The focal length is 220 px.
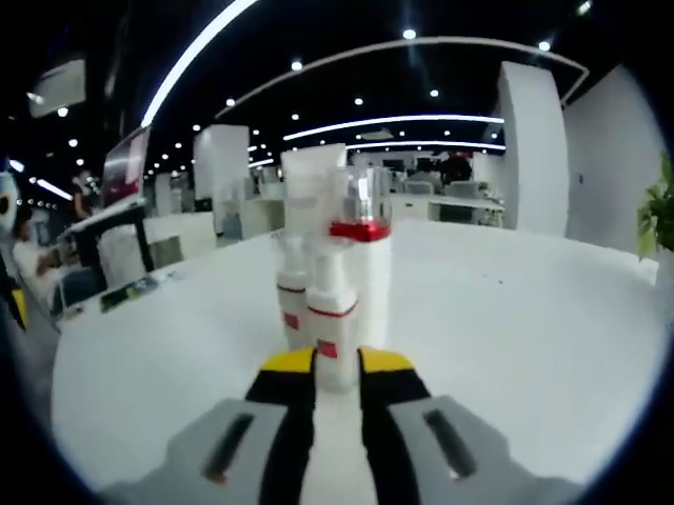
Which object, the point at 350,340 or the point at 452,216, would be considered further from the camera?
the point at 452,216

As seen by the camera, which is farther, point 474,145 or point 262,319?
point 474,145

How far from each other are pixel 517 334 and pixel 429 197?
264.2 centimetres

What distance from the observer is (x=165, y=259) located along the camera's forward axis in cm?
155.2

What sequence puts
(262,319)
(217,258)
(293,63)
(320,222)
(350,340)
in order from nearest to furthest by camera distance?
(350,340) → (320,222) → (262,319) → (217,258) → (293,63)

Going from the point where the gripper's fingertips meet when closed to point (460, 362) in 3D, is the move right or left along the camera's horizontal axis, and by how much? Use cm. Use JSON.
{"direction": "right", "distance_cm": 10.5}

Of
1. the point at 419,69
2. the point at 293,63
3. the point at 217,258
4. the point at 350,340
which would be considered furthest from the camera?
the point at 419,69

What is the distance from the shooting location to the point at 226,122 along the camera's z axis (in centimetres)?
387.7

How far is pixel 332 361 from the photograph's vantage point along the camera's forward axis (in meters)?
0.138

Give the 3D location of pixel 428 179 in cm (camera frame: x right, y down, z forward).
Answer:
(143.8, -113.2, 316.3)

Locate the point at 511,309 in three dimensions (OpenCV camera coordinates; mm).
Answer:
(239, 81, 225)

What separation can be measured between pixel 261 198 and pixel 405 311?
3513 mm

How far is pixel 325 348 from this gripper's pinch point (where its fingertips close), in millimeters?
23

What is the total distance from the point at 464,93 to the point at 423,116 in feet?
4.330

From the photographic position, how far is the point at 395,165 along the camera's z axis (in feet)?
16.768

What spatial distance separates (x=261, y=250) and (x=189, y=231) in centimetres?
162.0

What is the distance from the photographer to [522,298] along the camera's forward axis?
0.800ft

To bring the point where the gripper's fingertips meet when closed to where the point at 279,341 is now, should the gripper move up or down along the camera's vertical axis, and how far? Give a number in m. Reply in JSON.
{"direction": "down", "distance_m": 0.042}

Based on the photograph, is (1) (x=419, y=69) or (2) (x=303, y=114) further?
(2) (x=303, y=114)

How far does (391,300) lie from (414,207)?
6.593ft

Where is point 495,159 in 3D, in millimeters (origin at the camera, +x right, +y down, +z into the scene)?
(4119, -2383, 4290)

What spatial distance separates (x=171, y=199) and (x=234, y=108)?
2.696 metres

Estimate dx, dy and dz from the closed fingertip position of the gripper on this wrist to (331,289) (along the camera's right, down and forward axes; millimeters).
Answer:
(-15, -32, 0)

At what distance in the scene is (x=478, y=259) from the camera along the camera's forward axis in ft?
1.369

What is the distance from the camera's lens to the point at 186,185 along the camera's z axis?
14.871 ft

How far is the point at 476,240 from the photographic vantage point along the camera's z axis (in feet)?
1.842

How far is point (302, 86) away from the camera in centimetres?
318.0
